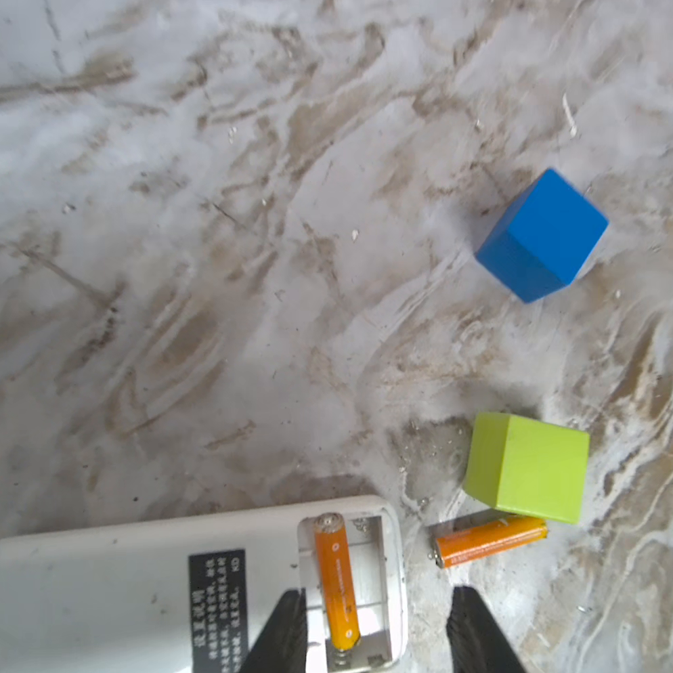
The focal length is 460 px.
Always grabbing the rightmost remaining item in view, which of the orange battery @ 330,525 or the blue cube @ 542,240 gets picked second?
the orange battery

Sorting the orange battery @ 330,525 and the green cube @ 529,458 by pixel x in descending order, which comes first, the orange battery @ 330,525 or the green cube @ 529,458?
the green cube

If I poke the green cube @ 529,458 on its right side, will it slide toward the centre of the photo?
yes

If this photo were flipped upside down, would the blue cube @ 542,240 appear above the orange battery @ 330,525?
no

